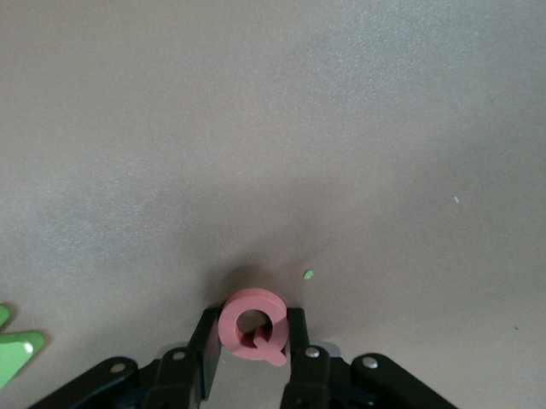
<question>please estimate depth for the surface at x=461, y=342</question>
<answer>approx. 156 millimeters</answer>
<question>Given the surface at x=520, y=330 and the surface at x=124, y=22, return the one closer to the camera.</question>
<answer>the surface at x=124, y=22</answer>
<question>Is the green letter at x=17, y=353 less than 70 millimeters away from where the picture was taken? (Y/N)</question>
<answer>N</answer>
<question>From this vantage point, how far off is the surface at x=55, y=241?</question>
<answer>approx. 150 millimeters</answer>
<question>Estimate depth: the surface at x=20, y=166.</question>
<answer>approx. 143 millimeters</answer>
<question>How far off is the surface at x=253, y=295 from whoever took this picture?</question>
<answer>approx. 146 millimeters</answer>
<question>Looking at this photo, what's the depth of the surface at x=511, y=325?</question>
<answer>approx. 154 millimeters</answer>
